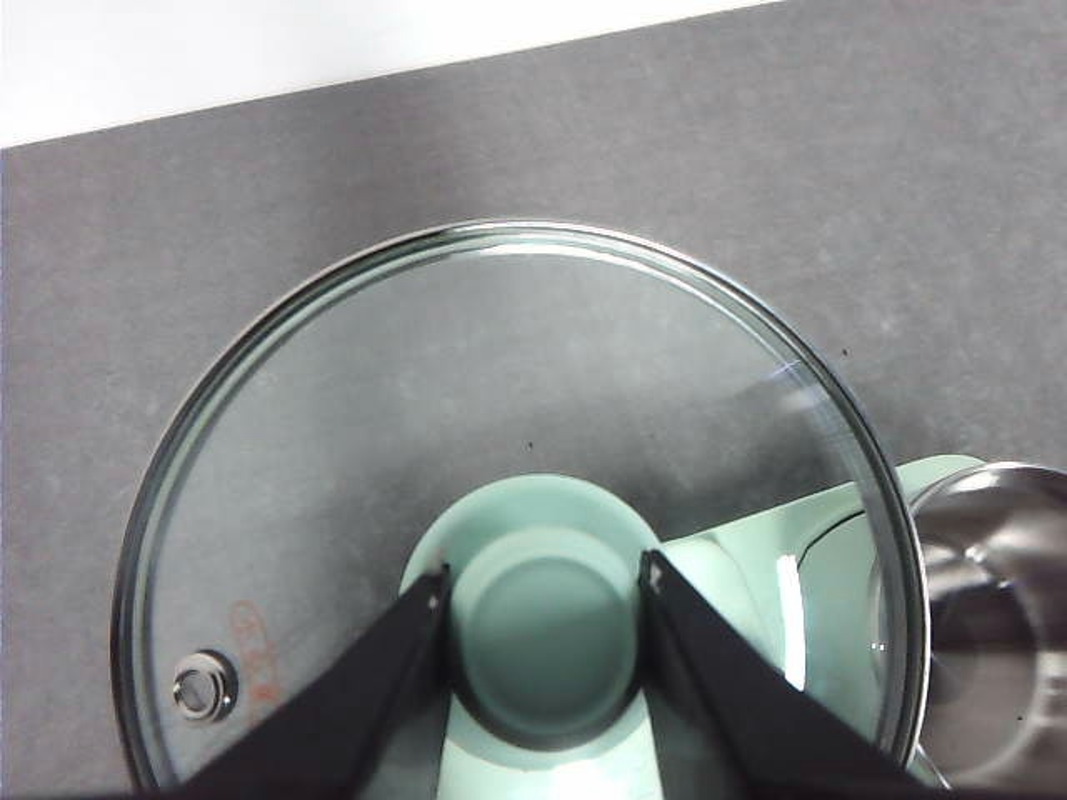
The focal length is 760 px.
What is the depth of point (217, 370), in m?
0.148
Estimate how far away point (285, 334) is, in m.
0.151
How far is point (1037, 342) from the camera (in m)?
0.530
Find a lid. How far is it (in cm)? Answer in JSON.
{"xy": [524, 404], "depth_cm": 47.3}
